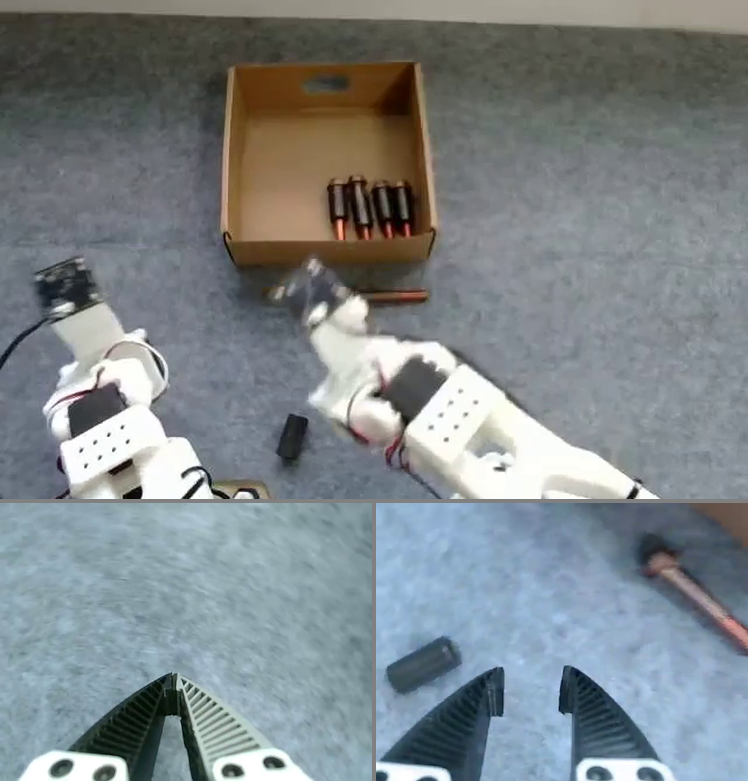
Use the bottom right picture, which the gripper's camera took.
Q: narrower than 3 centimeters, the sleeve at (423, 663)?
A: Yes
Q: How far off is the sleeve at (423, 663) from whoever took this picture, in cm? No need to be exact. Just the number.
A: 15
